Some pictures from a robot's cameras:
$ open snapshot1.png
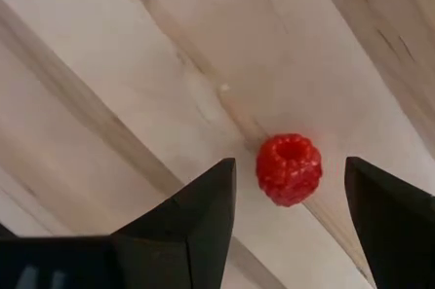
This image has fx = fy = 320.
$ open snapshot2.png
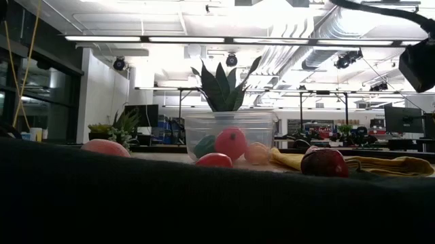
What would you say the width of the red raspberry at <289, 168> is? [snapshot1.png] Close to 23 mm.
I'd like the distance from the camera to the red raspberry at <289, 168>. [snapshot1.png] I'd say 106 mm.
